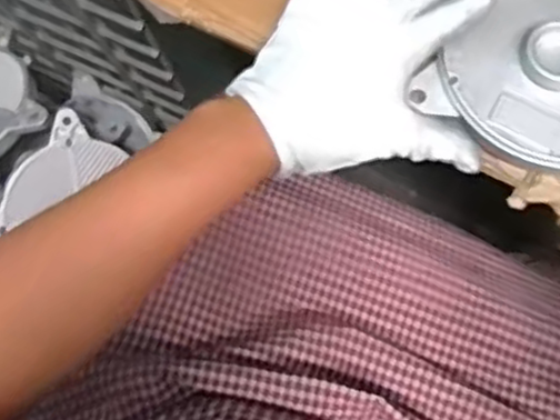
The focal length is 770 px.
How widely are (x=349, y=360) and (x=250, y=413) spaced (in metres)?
0.09

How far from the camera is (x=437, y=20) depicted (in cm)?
43.2

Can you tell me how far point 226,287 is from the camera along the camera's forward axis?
0.58m

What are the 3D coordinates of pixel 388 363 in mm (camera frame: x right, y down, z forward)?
(79, 107, 564)

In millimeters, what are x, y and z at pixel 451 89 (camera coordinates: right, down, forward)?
(100, -70, 438)

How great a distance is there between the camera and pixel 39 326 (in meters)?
0.38

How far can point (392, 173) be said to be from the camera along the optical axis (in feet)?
3.57

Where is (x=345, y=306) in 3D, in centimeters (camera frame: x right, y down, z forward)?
(5.0, 7.0, 59.2)

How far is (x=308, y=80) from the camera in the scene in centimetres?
43.4

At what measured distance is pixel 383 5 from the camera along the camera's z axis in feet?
1.45

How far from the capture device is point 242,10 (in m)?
0.49

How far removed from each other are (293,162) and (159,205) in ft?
0.25

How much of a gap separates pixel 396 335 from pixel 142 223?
0.25 metres

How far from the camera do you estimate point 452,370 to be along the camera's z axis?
1.888 feet

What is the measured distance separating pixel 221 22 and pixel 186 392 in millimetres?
241

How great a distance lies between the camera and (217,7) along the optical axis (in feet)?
1.60

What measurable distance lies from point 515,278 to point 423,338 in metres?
0.10
